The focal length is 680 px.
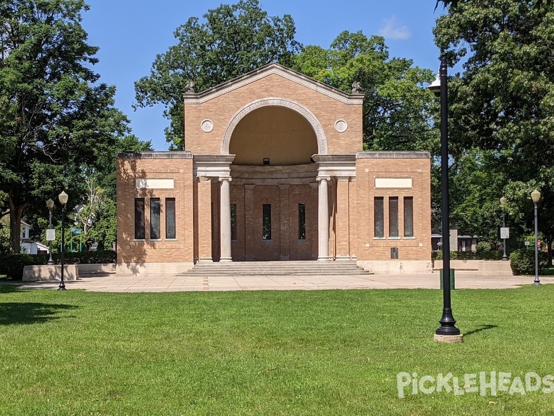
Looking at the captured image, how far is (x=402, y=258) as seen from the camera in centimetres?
3838

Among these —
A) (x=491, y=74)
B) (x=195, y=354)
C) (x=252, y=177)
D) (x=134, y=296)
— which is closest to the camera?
(x=195, y=354)

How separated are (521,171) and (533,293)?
1364cm

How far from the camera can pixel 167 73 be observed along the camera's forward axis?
5536cm

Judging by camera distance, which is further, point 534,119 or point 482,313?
point 534,119

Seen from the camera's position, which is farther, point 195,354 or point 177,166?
point 177,166

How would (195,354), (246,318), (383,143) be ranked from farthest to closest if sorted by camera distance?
(383,143)
(246,318)
(195,354)

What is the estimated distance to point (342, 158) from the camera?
38659 millimetres

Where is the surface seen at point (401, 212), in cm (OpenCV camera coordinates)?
(698, 25, 3841)

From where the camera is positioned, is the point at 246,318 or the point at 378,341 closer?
the point at 378,341

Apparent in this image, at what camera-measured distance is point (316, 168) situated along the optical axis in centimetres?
4277

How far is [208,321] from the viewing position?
1492cm

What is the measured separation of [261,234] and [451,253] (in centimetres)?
1227

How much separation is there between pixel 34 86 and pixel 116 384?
105 feet

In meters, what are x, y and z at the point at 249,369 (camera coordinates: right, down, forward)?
(-0.38, 2.26, 9.53)

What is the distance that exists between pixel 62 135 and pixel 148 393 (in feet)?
105

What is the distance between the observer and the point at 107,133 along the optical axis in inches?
1524

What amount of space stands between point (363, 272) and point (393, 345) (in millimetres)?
25585

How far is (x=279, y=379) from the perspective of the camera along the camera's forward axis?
8915 millimetres

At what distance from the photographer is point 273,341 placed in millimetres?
12023

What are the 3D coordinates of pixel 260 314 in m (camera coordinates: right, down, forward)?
(-0.38, 2.53, 16.14)

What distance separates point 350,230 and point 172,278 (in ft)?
35.7

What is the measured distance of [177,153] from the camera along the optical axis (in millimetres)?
37734
